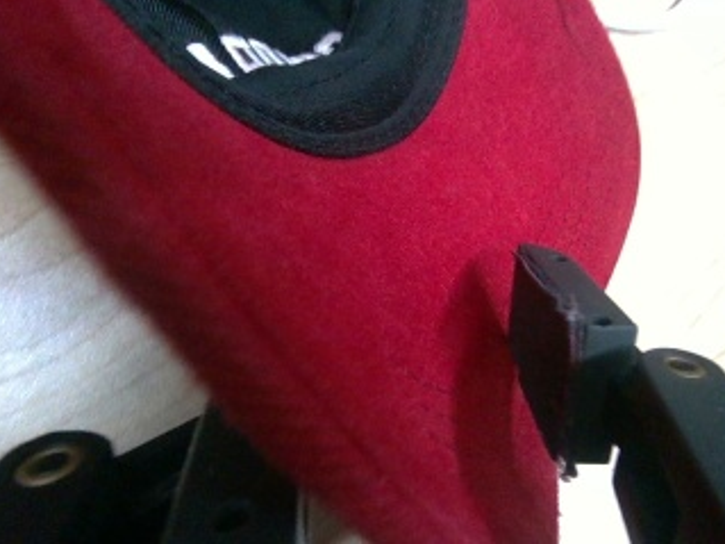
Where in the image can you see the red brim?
(346, 294)

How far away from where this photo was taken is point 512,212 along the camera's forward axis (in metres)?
0.140

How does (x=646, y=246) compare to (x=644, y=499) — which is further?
(x=646, y=246)

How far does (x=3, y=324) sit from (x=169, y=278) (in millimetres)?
45

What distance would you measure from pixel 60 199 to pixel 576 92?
0.165 meters

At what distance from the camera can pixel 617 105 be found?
0.589ft

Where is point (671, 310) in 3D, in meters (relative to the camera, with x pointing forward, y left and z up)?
(0.152, -0.100, -0.012)

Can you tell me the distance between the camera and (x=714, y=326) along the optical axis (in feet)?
0.508

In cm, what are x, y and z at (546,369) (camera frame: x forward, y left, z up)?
(7.9, -3.0, -1.6)

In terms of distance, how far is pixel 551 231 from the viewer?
0.479 ft

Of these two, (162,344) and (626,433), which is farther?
(162,344)

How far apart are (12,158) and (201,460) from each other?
0.091 meters

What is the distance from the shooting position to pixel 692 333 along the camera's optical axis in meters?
0.151

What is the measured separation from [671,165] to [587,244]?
0.199 ft

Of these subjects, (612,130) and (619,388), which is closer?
(619,388)

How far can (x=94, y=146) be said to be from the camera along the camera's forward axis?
87 mm

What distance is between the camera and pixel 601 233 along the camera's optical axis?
0.156 metres

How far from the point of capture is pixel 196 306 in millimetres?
84
